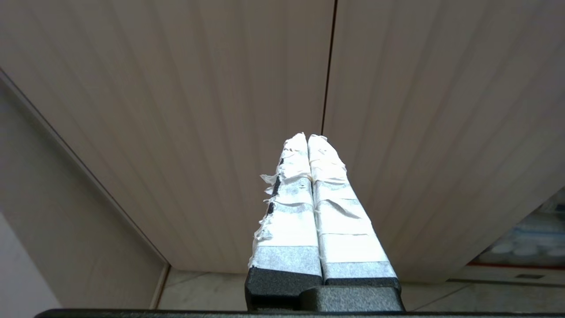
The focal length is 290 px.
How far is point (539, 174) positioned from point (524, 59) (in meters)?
0.24

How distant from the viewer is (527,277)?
2.786 ft

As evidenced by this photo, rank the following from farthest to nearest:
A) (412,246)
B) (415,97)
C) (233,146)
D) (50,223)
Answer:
(412,246)
(50,223)
(233,146)
(415,97)

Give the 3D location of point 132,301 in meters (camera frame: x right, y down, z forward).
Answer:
(-0.405, 0.372, 0.764)

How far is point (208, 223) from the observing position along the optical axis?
65.6 centimetres

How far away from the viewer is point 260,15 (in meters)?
0.29

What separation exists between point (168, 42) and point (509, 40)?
36.8cm

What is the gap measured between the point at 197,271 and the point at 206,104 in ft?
2.46

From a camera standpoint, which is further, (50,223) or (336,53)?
(50,223)

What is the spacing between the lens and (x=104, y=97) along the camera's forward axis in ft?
1.28

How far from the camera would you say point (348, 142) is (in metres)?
0.43

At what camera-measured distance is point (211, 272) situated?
37.95 inches

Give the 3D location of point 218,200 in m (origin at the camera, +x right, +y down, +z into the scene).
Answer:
(-0.129, 0.076, 0.577)

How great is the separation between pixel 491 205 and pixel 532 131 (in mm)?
193

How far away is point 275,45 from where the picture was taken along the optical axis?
31.9 centimetres

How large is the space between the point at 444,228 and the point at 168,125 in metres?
0.58

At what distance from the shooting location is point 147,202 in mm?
601

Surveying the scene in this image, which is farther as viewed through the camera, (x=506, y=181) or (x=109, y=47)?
(x=506, y=181)

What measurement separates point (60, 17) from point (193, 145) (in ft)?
0.72

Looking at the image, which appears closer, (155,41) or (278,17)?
(278,17)

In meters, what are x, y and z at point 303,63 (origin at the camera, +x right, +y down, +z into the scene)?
(0.024, -0.115, 0.334)

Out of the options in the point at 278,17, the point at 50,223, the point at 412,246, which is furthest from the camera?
the point at 412,246

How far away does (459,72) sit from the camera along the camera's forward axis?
33.0 centimetres
